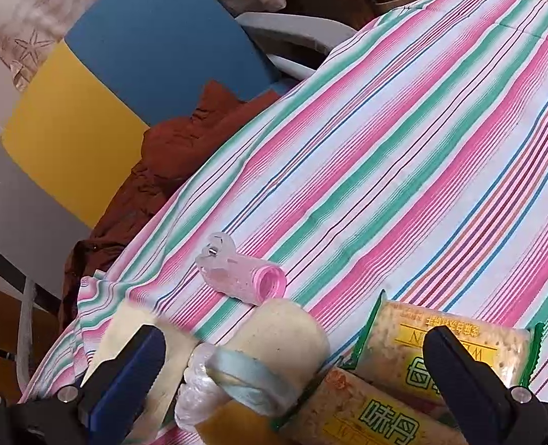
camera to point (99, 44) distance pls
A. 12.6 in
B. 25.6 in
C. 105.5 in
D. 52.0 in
B
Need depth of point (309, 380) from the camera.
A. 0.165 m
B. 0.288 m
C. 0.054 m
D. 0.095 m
A
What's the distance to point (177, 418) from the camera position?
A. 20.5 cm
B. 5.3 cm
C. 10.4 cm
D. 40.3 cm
A
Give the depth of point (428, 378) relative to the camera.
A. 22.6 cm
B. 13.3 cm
B
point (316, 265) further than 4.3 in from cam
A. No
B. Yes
B
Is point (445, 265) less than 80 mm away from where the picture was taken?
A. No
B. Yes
A
